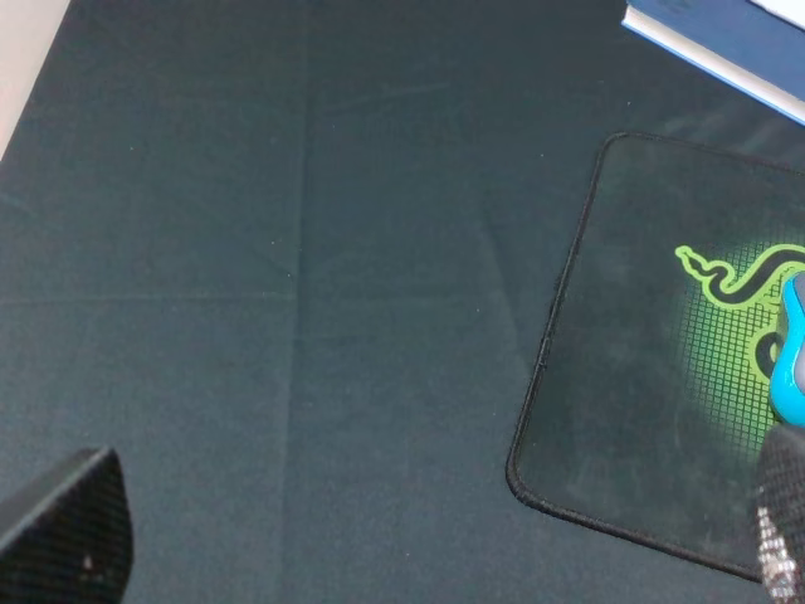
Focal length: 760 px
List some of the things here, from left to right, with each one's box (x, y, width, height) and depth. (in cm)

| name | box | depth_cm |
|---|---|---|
| black mouse pad | [508, 135, 297, 445] | 37.6 |
| blue book | [623, 0, 182, 125] | 49.0 |

